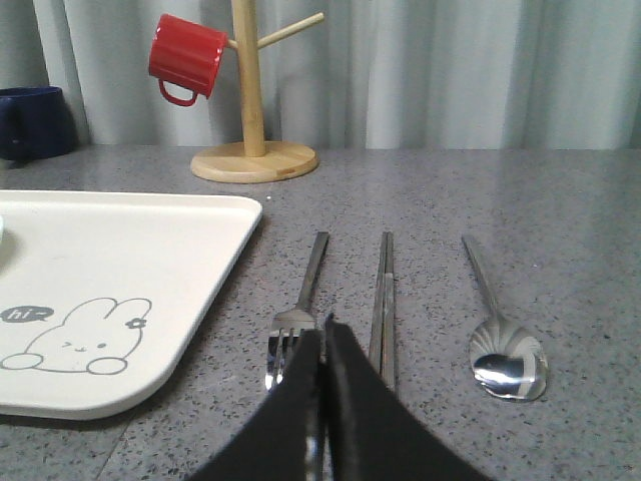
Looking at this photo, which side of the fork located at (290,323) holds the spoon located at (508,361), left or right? right
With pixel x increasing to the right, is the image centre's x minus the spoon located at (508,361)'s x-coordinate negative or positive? negative
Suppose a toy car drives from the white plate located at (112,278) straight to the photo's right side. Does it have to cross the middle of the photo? yes
